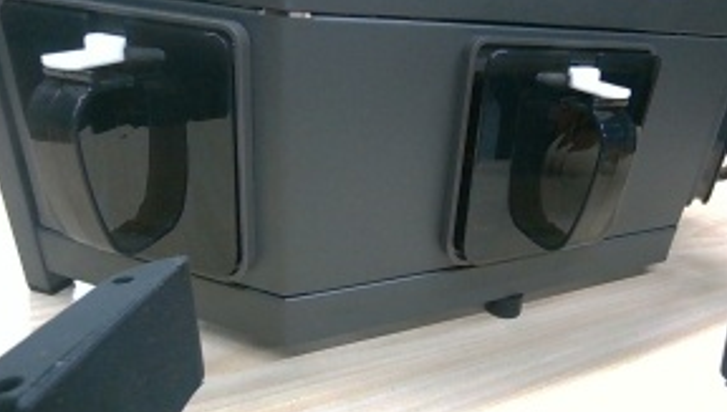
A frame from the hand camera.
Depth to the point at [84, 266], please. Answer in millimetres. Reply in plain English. The point at [84, 266] has a depth from the camera of 242 mm.
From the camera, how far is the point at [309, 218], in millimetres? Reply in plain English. From the lens, the point at [309, 218] is about 198 mm away.
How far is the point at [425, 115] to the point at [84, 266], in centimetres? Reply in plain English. As the crow flies, the point at [425, 115] to the point at [84, 266] is 15.8 cm.
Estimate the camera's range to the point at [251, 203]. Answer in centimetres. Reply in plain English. Relative to the camera, the point at [251, 203] sits at a depth of 19.5 cm.
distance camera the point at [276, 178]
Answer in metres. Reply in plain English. The point at [276, 178] sits 0.189 m from the camera.
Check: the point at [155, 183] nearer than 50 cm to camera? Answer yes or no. yes
